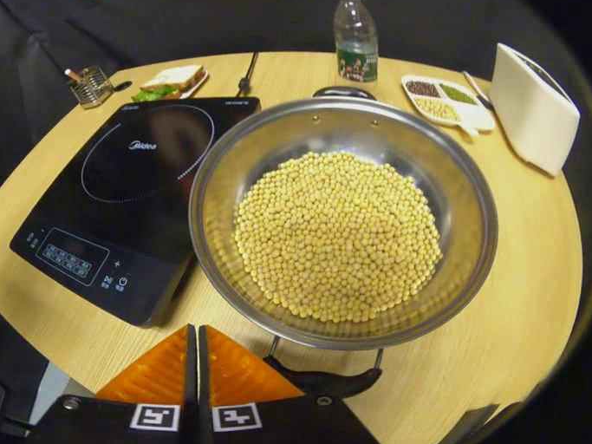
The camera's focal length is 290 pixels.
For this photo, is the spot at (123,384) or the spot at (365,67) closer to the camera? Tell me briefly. the spot at (123,384)
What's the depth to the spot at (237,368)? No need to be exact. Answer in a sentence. That's 10 cm.
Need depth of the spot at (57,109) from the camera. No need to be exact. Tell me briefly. Somewhere near 64 cm.
